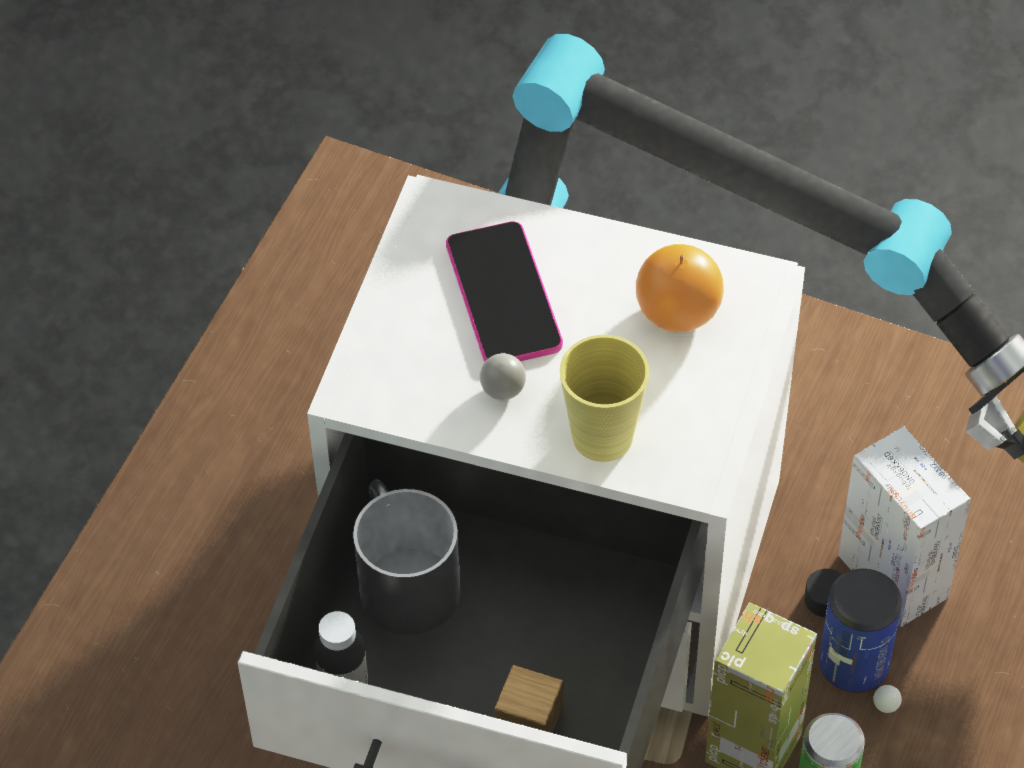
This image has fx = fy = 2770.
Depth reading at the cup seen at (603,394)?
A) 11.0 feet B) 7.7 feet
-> B)
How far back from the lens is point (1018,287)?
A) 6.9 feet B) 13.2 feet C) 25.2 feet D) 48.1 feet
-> B)
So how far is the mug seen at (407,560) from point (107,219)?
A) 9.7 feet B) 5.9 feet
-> B)
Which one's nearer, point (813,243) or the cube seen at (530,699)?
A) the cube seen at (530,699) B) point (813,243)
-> A)
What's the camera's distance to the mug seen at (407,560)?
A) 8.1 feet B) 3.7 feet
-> A)
